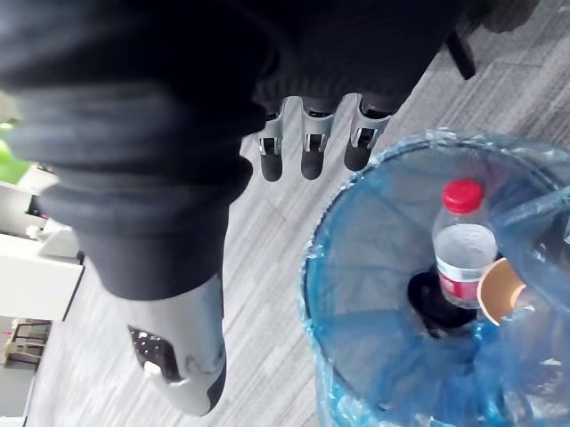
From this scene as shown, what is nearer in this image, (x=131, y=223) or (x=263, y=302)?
(x=131, y=223)

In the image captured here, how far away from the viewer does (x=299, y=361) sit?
599mm

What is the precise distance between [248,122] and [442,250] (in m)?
0.27

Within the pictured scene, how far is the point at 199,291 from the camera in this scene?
93 mm

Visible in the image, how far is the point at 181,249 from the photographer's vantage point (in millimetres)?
83

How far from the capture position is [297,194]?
77.4cm

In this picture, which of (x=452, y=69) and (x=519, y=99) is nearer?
(x=519, y=99)

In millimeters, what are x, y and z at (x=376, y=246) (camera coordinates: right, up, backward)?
(112, -27, -306)

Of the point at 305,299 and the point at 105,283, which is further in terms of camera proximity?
the point at 305,299

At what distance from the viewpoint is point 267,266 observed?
783mm

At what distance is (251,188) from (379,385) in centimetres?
82.6

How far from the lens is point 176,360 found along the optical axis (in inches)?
3.94

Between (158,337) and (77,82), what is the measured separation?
8.4cm

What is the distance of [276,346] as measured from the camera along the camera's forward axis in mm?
672

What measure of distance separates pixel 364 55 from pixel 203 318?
0.09m

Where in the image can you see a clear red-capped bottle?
(464, 258)

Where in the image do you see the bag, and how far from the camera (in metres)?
[356, 268], 0.304 metres

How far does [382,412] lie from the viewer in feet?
0.69

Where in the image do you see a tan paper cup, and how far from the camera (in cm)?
(500, 289), 24.1 cm

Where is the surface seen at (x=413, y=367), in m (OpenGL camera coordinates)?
(0.137, -0.146, -0.271)
